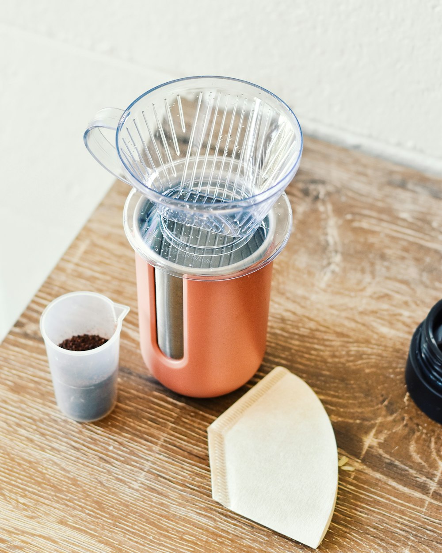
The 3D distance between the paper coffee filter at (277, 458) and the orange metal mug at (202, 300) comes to 13 centimetres.
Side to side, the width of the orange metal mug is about 8 centimetres.
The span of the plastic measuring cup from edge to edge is 5 centimetres.
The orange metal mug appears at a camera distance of 61 centimetres.
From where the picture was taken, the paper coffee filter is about 65 centimetres away.
